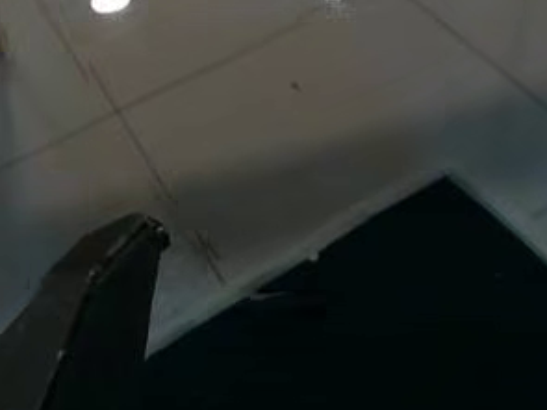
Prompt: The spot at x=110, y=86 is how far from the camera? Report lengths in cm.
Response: 124.4 centimetres.

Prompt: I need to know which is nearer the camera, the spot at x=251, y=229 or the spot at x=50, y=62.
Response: The spot at x=251, y=229.

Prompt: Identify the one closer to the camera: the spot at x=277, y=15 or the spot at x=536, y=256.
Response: The spot at x=536, y=256.

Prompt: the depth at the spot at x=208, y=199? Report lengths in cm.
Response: 108.4 centimetres.

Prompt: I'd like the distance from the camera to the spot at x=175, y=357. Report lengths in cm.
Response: 95.4 centimetres.

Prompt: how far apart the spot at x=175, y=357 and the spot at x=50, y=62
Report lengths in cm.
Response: 60.6 centimetres.

